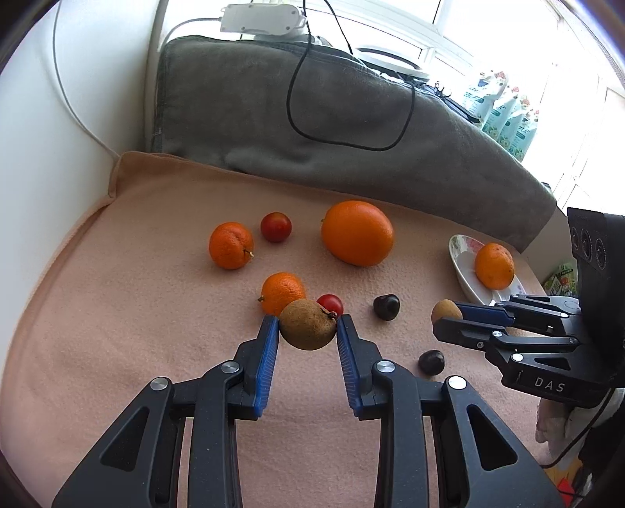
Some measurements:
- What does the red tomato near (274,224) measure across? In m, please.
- Looks like 0.031 meters.
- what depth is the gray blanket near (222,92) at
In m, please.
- Roughly 0.231 meters from the viewpoint.
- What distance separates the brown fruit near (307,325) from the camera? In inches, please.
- It's roughly 4.4 inches from the lens.
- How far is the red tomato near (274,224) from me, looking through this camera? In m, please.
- That's 0.231 meters.
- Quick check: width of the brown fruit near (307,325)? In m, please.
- My estimate is 0.028 meters.
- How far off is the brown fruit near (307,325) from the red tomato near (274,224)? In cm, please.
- Looks like 14.0 centimeters.
